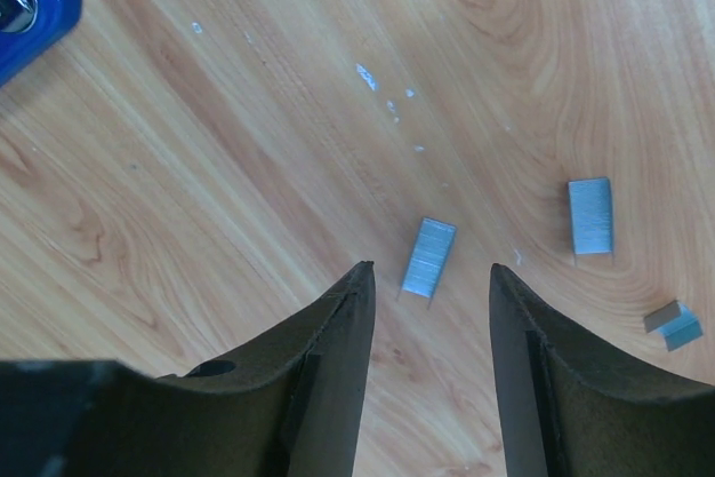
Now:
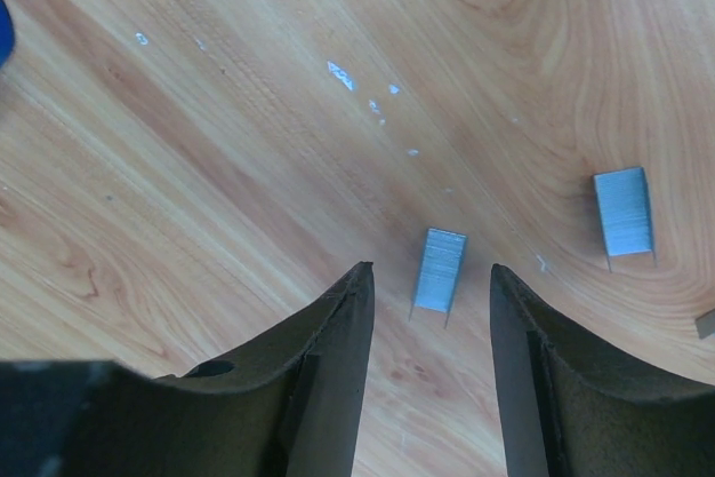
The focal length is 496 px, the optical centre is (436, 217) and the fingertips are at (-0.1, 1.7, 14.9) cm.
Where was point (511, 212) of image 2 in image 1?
[496, 208]
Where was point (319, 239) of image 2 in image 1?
[323, 220]
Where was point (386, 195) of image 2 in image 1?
[390, 184]
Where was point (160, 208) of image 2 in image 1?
[180, 180]
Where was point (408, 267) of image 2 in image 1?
[400, 252]
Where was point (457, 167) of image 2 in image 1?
[455, 165]
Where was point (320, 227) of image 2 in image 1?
[326, 209]
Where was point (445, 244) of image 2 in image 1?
[437, 233]
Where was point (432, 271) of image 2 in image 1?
[421, 258]
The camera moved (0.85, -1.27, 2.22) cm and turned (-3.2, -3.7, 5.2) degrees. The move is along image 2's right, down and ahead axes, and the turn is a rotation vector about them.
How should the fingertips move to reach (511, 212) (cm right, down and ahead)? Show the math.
Same point in image 1: (496, 208)
Lens distortion: small
Corrected for the turn = (496, 208) rotated by (3.2, 3.7, -5.2) degrees = (527, 173)
Shift in y = 173 - 212 = -39 px
Pixels from centre = 173 - 217 = -44 px
Depth = (focal length * move down - pixels from centre * move ahead) / shift = (496 * (-1.27) - (-44) * 2.22) / (-39) = (-629.92 - (-97.68)) / (-39) = -532.24 / (-39) = 13.6 cm
Right of the camera = (x - centre x) * depth / focal length = (511 - 436) * 13.6 / 496 = 2.1 cm
Down from the camera = (y - centre y) * depth / focal length = (212 - 217) * 13.6 / 496 = -0.1 cm
Offset = (right, down, depth) - fingertips = (2.1, -0.1, 13.6) - (-0.1, 1.7, 14.9) = (2.2, -1.8, -1.3) cm
Between the fingers? no
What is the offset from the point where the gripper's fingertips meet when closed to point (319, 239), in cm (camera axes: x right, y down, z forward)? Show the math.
Same point in image 1: (323, 220)
Lens distortion: small
Corrected for the turn = (323, 220) rotated by (3.2, 3.7, -5.2) degrees = (356, 201)
Shift in y = 201 - 239 = -38 px
Pixels from centre = 201 - 217 = -16 px
Depth = (focal length * move down - pixels from centre * move ahead) / shift = (496 * (-1.27) - (-16) * 2.22) / (-38) = (-629.92 - (-35.52)) / (-38) = -594.4 / (-38) = 15.6 cm
Right of the camera = (x - centre x) * depth / focal length = (319 - 436) * 15.6 / 496 = -3.7 cm
Down from the camera = (y - centre y) * depth / focal length = (239 - 217) * 15.6 / 496 = 0.7 cm
Offset = (right, down, depth) - fingertips = (-3.7, 0.7, 15.6) - (-0.1, 1.7, 14.9) = (-3.6, -1.0, 0.7) cm
Between the fingers? maybe
